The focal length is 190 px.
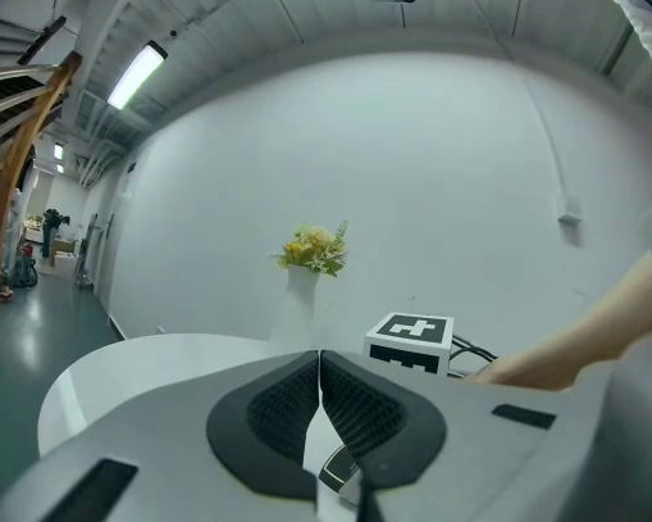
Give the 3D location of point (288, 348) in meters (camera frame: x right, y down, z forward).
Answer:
(-0.080, 0.190, 0.394)

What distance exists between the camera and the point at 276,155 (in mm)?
800

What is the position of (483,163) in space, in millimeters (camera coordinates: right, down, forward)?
(528, -323, 502)

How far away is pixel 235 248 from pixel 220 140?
0.772 m

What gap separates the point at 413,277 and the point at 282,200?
55.9cm

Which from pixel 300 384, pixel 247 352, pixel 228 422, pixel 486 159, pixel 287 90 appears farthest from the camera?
pixel 287 90

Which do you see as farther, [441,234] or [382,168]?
[382,168]

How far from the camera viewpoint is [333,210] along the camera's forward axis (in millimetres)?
661

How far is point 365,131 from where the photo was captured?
66.5cm

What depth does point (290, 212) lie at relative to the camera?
72.2 centimetres

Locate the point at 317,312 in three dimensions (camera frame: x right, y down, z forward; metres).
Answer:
(-0.029, 0.170, 0.625)

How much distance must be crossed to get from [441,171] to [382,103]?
1.329ft

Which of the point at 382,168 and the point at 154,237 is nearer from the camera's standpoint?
the point at 382,168

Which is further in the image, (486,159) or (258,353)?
(486,159)

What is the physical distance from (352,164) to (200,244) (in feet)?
2.722

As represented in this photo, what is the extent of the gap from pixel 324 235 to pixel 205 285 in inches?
29.04

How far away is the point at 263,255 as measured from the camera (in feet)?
2.410

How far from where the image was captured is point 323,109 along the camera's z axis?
0.755 m

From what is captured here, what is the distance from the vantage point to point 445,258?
1.699 ft

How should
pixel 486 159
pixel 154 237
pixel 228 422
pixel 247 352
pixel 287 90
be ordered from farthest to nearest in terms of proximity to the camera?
pixel 154 237 → pixel 287 90 → pixel 486 159 → pixel 247 352 → pixel 228 422

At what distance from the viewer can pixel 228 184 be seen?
2.897ft

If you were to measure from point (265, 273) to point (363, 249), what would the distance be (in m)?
0.376

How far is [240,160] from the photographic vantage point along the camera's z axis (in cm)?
88.4
